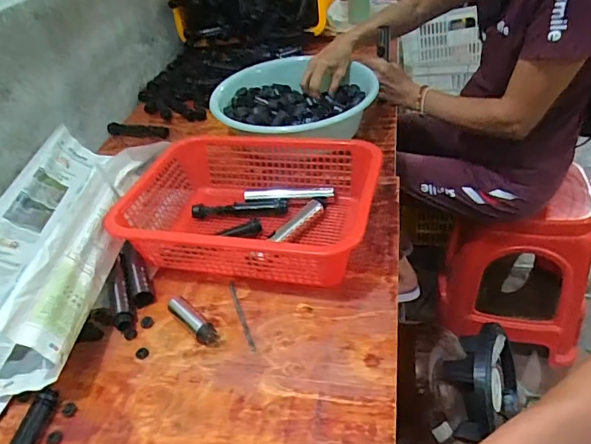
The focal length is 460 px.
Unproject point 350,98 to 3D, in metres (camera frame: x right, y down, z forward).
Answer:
(0.102, -0.229, 0.862)

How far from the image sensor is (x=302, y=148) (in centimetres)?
69.2

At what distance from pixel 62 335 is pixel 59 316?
0.020m

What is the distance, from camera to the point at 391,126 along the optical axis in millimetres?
875

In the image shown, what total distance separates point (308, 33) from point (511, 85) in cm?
55.8

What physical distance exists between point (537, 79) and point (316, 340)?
500mm

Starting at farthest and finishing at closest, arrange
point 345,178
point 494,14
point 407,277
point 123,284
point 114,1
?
point 407,277, point 114,1, point 494,14, point 345,178, point 123,284

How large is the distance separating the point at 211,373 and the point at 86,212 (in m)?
0.251

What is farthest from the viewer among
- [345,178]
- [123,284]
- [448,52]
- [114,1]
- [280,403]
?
[448,52]

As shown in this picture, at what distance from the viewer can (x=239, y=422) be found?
0.459 meters

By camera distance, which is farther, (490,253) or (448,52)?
(448,52)

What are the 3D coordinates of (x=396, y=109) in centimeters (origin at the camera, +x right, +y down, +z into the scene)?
(19.7, -22.0, 90.5)

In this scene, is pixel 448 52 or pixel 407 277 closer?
pixel 407 277

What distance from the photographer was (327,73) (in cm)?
84.2

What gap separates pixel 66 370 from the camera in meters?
0.527

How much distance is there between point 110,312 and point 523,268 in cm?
120.9

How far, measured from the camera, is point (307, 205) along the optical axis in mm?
691

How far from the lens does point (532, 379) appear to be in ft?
3.630

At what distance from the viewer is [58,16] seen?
2.802ft

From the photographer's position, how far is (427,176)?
36.45 inches

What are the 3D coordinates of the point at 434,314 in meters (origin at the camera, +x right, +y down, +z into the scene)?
(0.385, 0.256, 1.286)

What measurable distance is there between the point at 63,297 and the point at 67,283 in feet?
0.061

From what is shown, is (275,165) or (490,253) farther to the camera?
(490,253)
